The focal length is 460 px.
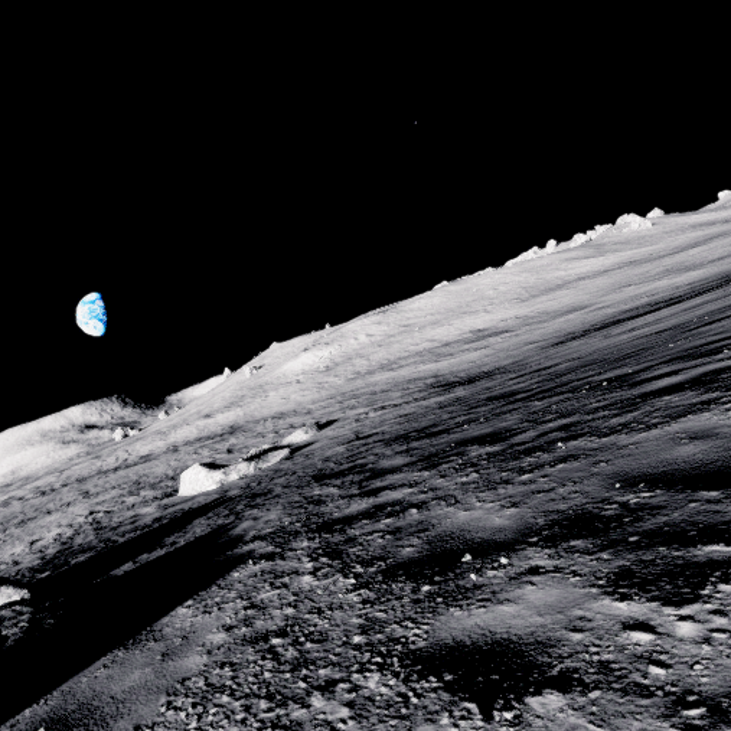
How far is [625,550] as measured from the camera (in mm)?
2328

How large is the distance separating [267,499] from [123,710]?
6.64m

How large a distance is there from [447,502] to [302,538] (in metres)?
1.71

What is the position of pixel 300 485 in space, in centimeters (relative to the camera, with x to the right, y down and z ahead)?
(-136, 250, 933)

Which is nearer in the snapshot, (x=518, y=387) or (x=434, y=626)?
(x=434, y=626)

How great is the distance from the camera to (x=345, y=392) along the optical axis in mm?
42322

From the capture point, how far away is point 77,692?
2.97m

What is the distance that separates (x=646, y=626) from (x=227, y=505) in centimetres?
1040

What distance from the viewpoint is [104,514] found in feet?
76.7

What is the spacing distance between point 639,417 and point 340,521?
126 inches

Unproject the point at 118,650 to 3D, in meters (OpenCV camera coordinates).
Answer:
(-1.98, 2.30, 3.48)

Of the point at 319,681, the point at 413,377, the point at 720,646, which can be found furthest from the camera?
the point at 413,377

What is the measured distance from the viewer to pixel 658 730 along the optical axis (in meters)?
1.31

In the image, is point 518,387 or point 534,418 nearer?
point 534,418

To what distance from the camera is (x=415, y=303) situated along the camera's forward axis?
266 ft

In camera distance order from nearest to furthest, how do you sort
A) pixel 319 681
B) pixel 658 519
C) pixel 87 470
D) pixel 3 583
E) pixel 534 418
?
pixel 319 681 < pixel 658 519 < pixel 534 418 < pixel 3 583 < pixel 87 470

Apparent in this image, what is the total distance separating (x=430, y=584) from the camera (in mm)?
2697

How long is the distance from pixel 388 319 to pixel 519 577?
2910 inches

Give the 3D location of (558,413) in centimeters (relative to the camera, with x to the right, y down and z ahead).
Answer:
(265, 69, 655)

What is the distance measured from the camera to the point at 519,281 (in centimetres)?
7009

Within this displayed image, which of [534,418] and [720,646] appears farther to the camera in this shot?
[534,418]

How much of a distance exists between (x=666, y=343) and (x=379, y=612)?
9.14 metres

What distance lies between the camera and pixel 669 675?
4.87ft
